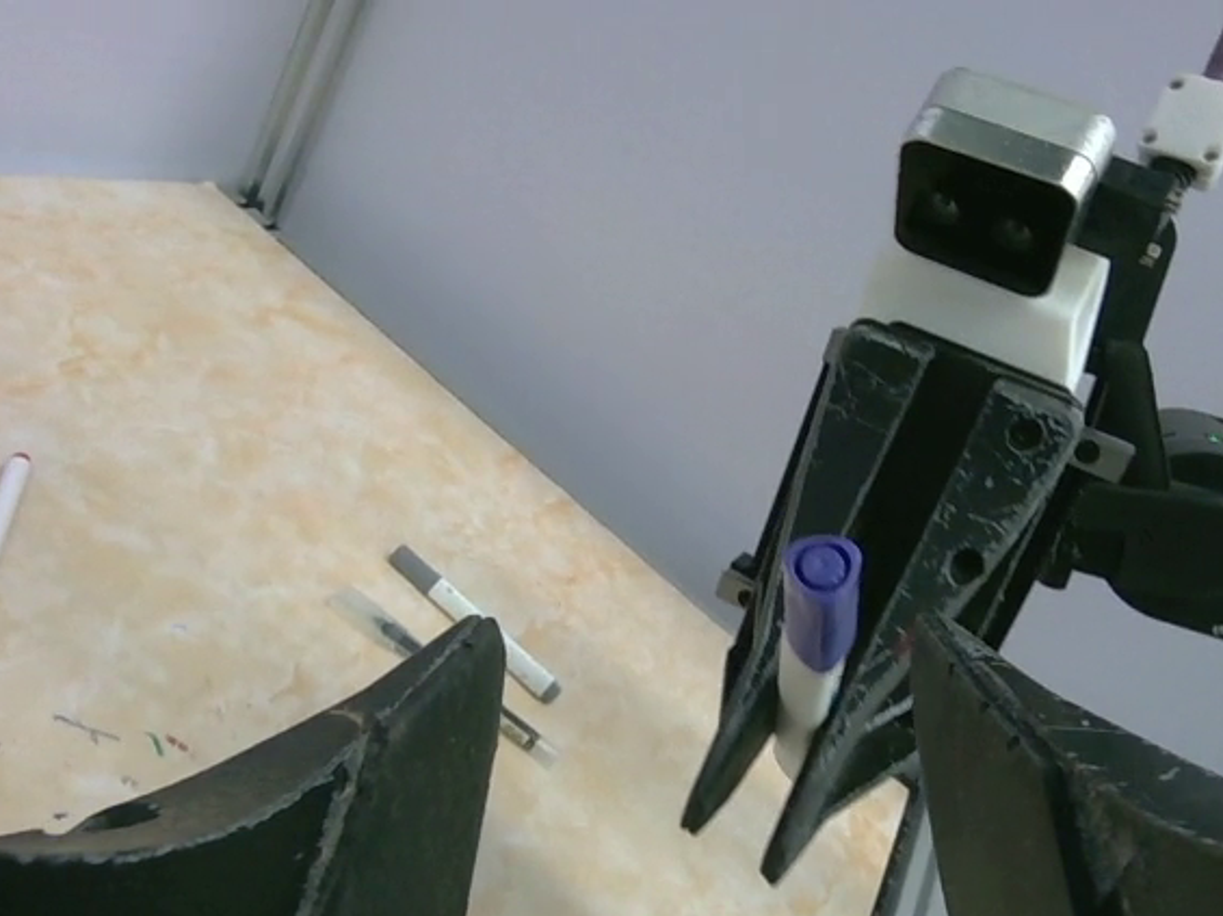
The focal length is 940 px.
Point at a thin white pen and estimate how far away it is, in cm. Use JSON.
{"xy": [5, 499], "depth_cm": 40.9}
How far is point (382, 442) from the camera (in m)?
0.604
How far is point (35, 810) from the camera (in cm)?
32.8
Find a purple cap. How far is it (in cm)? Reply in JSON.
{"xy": [821, 561], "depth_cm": 15.0}
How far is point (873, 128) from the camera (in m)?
0.616
